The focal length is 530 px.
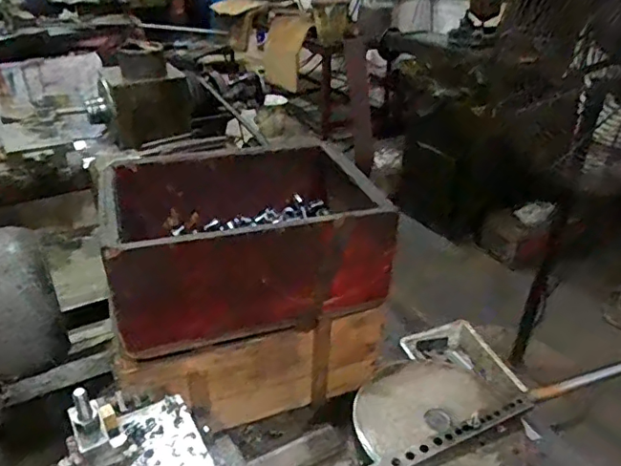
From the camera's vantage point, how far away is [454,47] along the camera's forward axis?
225.5cm

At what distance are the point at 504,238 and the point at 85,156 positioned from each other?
1.883 metres

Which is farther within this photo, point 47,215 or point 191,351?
point 47,215

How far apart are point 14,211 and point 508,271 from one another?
192.2 centimetres

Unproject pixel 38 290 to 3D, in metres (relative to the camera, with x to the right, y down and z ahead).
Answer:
(-0.329, 0.070, 0.646)

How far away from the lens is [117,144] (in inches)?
51.67

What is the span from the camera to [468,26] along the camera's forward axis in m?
2.282

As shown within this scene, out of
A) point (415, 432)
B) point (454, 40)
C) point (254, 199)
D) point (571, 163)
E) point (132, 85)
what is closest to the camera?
point (415, 432)

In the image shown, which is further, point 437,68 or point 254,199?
point 437,68

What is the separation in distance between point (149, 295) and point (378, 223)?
284 mm

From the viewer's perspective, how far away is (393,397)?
0.628 m

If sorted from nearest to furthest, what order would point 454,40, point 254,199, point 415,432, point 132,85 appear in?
1. point 415,432
2. point 254,199
3. point 132,85
4. point 454,40

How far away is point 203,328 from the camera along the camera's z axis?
0.652 m

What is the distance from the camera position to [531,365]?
2.009 metres

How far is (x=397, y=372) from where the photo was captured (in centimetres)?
67.7

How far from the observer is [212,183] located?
85.2 cm

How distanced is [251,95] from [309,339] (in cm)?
93.1

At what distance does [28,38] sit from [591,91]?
238.0 centimetres

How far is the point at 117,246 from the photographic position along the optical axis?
0.564m

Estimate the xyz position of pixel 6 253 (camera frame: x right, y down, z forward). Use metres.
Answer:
(-0.359, 0.024, 0.630)

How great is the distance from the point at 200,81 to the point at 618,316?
1.804 metres

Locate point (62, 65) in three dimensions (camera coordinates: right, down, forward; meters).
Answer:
(-1.214, -0.821, 2.615)

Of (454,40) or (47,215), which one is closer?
(47,215)
